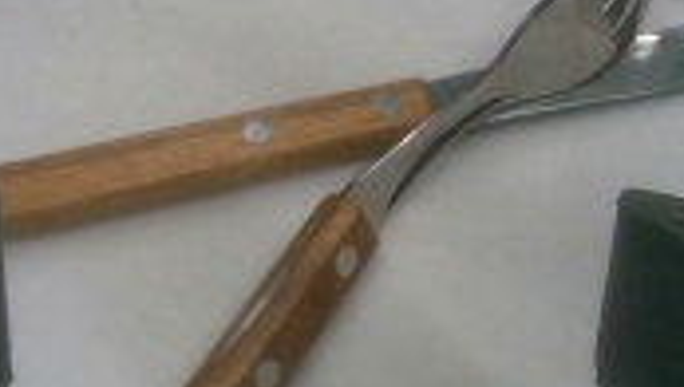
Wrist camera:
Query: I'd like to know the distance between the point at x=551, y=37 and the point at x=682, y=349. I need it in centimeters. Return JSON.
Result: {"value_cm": 10.2}
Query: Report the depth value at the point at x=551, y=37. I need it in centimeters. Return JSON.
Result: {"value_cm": 18.2}
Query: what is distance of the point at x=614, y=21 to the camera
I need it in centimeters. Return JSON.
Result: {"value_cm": 18.8}
